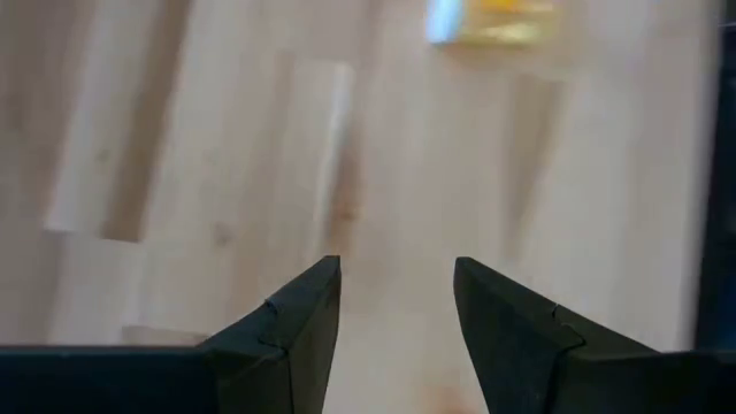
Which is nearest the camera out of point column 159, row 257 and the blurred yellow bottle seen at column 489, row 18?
point column 159, row 257
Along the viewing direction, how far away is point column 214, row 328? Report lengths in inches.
7.6 in
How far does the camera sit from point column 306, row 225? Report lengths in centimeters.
20.1 cm
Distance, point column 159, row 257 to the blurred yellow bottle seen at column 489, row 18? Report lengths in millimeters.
228 mm
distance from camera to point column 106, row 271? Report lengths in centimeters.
18.6 cm
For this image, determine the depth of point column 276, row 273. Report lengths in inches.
7.8 in
